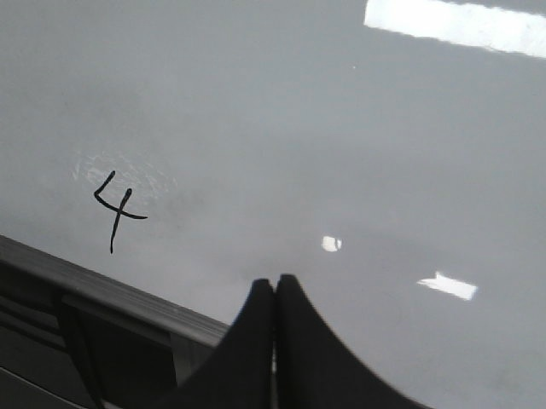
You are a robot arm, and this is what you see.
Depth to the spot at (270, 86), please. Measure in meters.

0.306 m

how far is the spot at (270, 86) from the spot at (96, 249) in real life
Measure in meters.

0.187 m

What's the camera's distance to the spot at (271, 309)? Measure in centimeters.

9.5 cm

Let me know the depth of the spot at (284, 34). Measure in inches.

11.9 in

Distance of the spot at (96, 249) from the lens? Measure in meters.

0.334 m

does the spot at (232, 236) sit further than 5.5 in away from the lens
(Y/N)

Y

